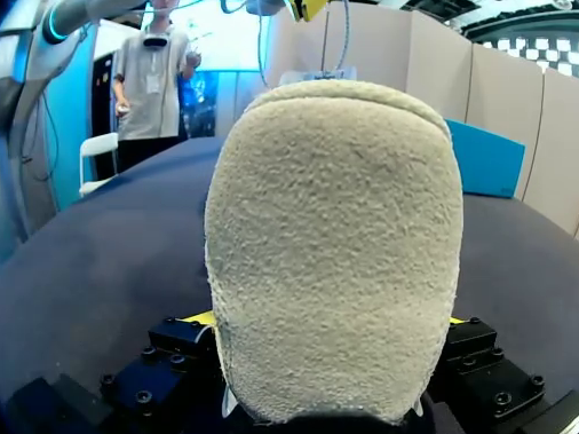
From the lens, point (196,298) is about 16 centimetres away.
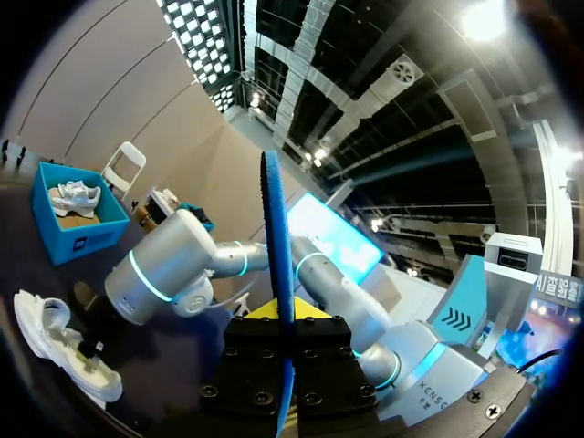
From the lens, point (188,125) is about 203 centimetres away.
